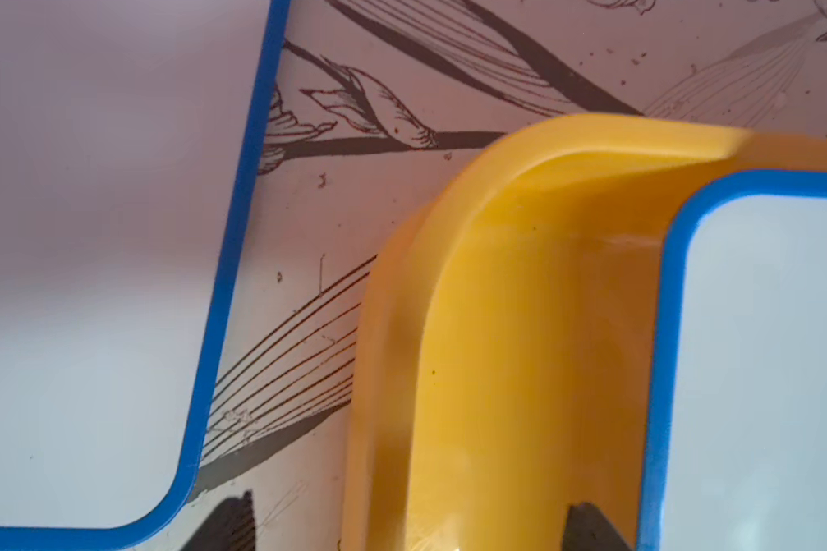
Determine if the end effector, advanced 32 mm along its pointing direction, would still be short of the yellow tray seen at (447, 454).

yes

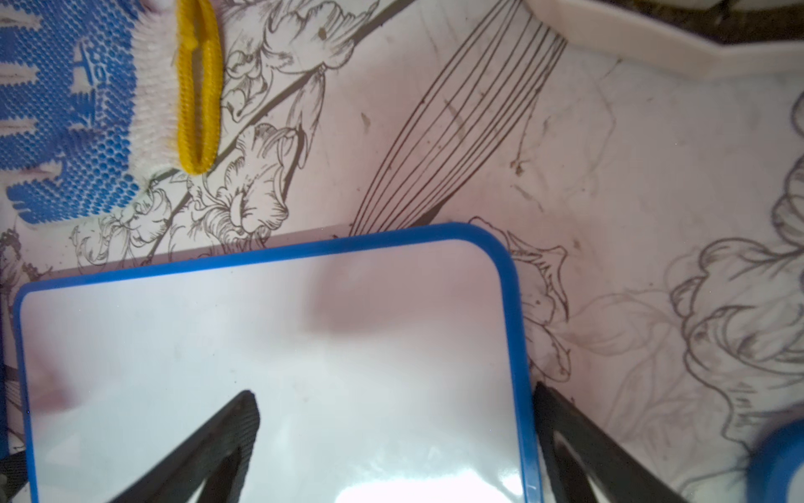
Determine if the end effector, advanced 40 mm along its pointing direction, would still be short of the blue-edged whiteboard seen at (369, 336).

no

